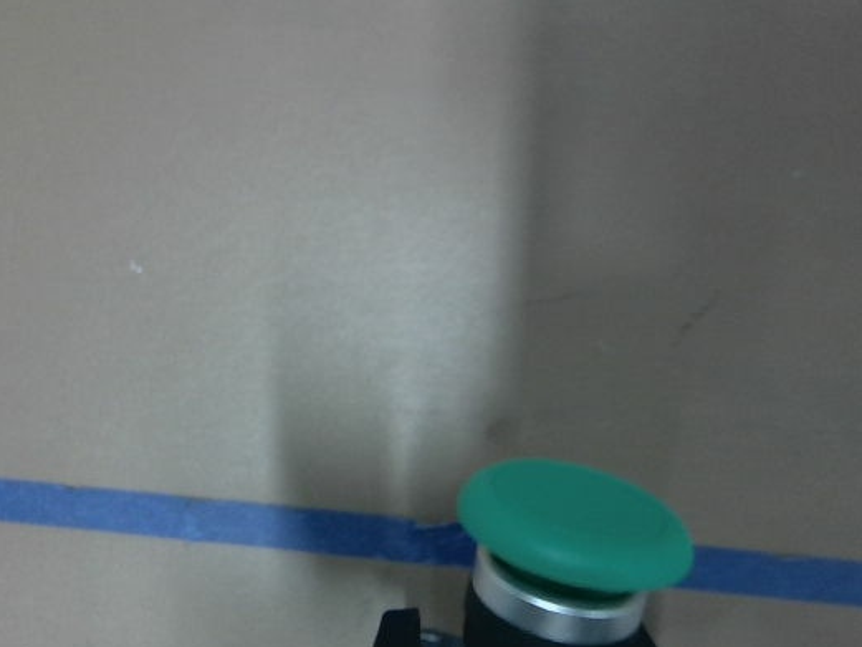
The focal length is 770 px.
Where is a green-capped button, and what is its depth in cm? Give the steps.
Pixel: (569, 523)
Edge pixels: (460, 494), (692, 556)
Span in the image = √((692 − 460)² + (556 − 494)²) = 240 px
True span ≈ 4.1 cm
Distance from the camera = focal length × true span ÷ span in the image = 770 × 4.1 ÷ 240 = 13.2 cm
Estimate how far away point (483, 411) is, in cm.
15.7
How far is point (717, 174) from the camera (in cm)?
14.5
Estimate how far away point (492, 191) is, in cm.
14.8
